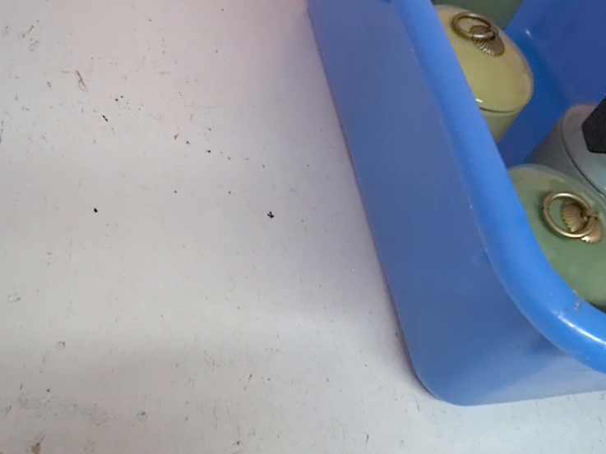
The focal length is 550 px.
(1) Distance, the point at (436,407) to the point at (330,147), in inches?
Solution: The segment joining the point at (436,407) and the point at (330,147) has a length of 6.6 in.
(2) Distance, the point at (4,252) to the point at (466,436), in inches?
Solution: The segment joining the point at (4,252) and the point at (466,436) has a length of 9.3 in.
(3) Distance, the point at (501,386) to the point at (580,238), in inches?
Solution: The segment joining the point at (501,386) and the point at (580,238) has a length of 2.8 in.
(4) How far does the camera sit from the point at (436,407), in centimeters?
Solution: Along the camera's viewing axis, the point at (436,407) is 27.9 cm out.
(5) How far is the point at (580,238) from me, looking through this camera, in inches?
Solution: The point at (580,238) sits 9.2 in from the camera.
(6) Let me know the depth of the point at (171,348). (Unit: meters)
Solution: The point at (171,348) appears at a camera distance of 0.256 m.
